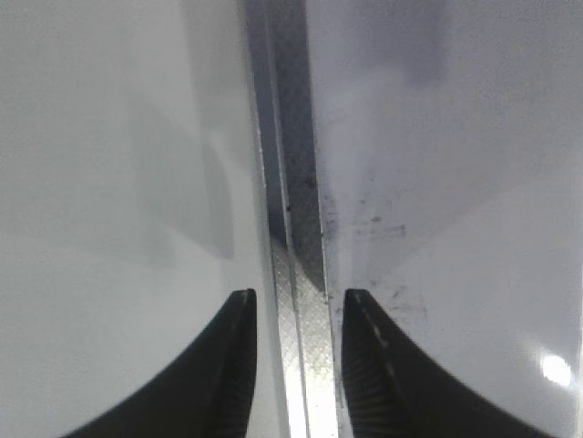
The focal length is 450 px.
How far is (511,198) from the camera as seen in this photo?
0.139 meters

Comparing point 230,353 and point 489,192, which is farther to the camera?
point 489,192

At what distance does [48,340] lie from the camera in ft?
0.437

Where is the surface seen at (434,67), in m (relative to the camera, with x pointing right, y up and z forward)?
(0.040, 0.038, 0.127)

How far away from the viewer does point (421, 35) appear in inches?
4.89

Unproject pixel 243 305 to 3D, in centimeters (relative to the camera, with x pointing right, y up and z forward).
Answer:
(-1.1, -2.4, 10.5)

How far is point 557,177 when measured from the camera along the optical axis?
0.140 m

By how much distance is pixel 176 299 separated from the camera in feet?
0.446

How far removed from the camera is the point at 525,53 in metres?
0.130

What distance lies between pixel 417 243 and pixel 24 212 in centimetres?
11.3

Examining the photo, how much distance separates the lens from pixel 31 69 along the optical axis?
117 mm

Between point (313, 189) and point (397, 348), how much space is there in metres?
0.055

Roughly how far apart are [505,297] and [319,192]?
0.072 metres

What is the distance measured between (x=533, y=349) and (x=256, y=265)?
0.324 ft

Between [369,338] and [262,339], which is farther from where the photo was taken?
[262,339]

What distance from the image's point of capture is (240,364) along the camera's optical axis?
9.1cm

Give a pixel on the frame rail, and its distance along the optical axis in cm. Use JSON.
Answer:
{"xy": [291, 229], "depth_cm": 13.2}

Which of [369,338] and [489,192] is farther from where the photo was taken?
[489,192]
